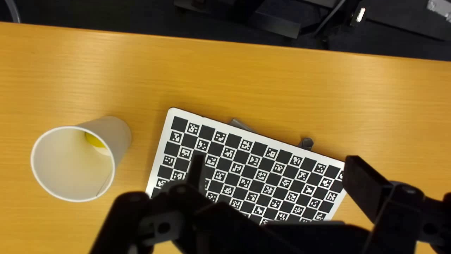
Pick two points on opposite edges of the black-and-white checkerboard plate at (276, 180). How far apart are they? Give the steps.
Physical span ≈ 29.7 cm
Edge pixels: (157, 150), (340, 202)
Span in pixels = √((340 - 157)² + (202 - 150)²) = 190 px
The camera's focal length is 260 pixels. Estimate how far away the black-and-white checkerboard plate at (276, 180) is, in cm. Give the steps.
Distance from the camera = focal length · physical span / span in pixels = 260 · 29.7 / 190 = 40.6 cm
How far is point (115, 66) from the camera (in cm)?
35.6
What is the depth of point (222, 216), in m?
0.09
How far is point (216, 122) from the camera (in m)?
0.36
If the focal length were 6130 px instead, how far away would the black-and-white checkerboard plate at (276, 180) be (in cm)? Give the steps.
Distance from the camera = focal length · physical span / span in pixels = 6130 · 29.7 / 190 = 958.2 cm
